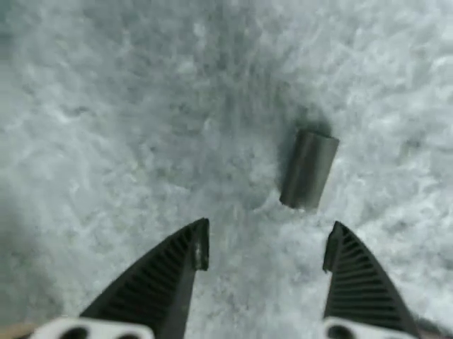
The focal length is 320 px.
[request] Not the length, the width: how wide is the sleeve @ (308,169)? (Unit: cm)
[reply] 1.8 centimeters.
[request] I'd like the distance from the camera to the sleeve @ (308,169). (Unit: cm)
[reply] 13.6 centimeters.
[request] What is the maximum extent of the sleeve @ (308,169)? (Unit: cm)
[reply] 3.4 centimeters.
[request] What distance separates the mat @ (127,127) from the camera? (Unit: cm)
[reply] 15.1 centimeters.
